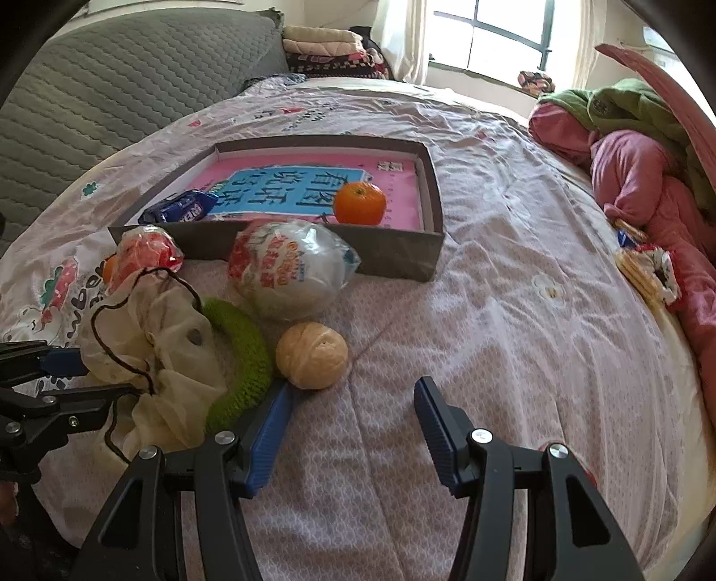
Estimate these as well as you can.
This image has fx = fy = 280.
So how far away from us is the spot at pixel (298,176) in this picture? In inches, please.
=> Maybe 10.9 in.
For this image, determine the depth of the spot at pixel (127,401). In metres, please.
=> 0.089 m, roughly.
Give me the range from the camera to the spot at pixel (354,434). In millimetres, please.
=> 119 mm or so.
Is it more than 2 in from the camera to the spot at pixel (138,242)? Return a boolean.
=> true
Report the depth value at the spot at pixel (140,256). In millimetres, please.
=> 126 mm from the camera.
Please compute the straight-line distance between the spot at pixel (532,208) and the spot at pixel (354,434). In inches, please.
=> I get 13.2 in.
